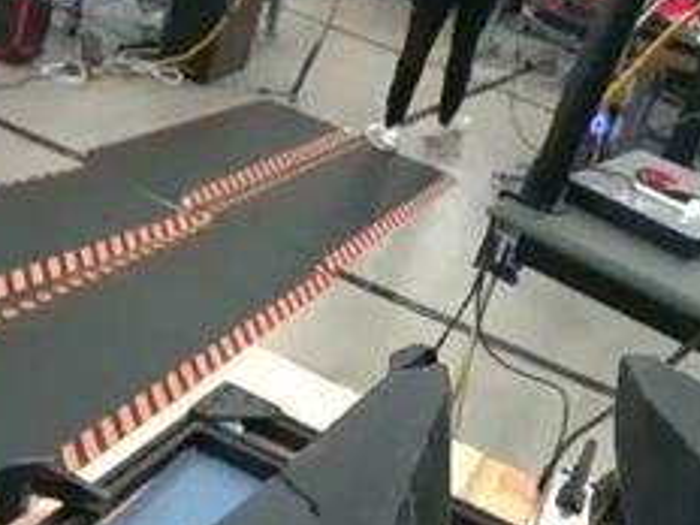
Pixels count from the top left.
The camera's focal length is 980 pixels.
Judging by eye, the point at (580, 140) is 1.16 metres from the camera.
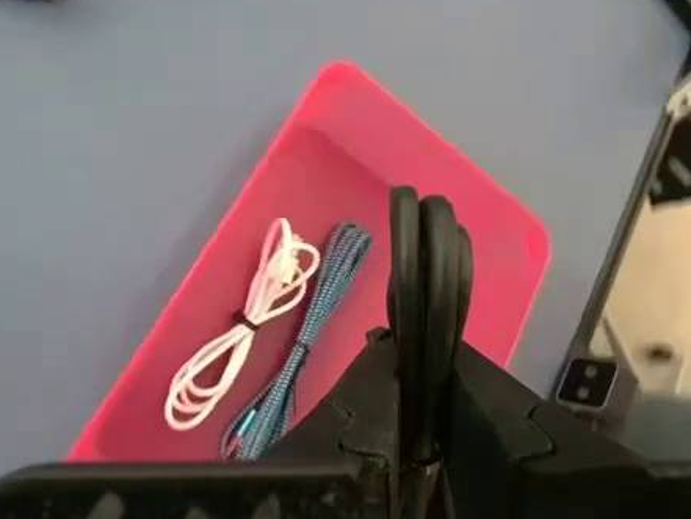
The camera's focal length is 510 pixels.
Judging by eye, the point at (69, 265) is 0.27 metres from the camera.
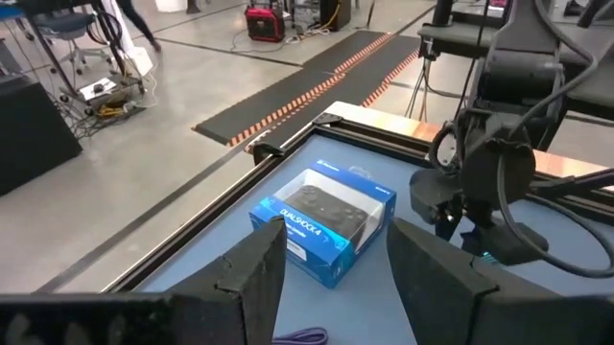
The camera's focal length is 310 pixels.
Judging by eye, the point at (227, 28) is 4.62 metres from the camera.
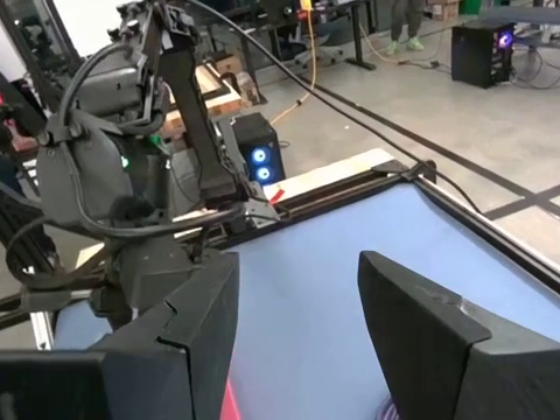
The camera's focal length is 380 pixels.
Judging by eye, the point at (366, 357) is 0.49 metres from the camera.
